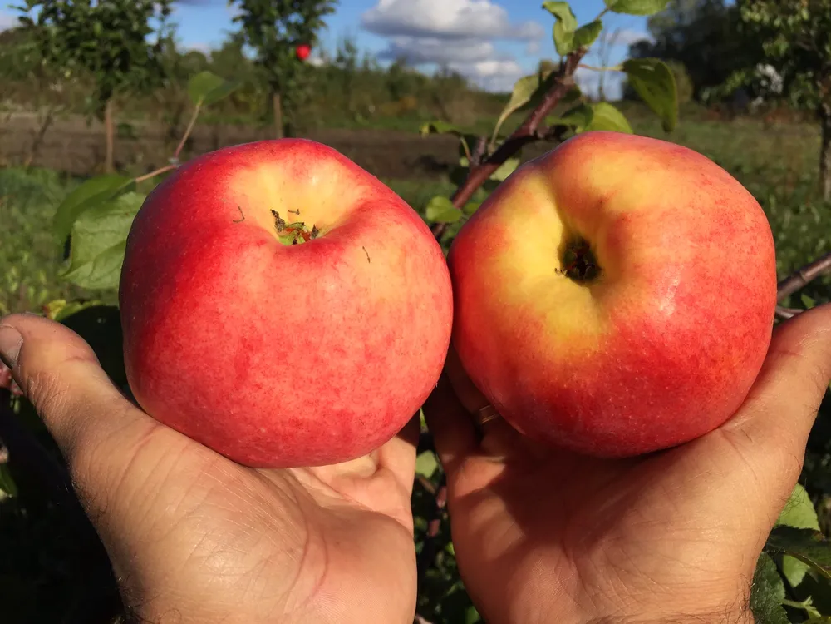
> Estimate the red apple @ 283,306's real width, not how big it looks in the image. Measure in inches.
3.8 inches
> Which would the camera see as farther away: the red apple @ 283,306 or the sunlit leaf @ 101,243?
the sunlit leaf
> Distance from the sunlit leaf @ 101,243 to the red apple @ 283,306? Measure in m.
0.111 meters
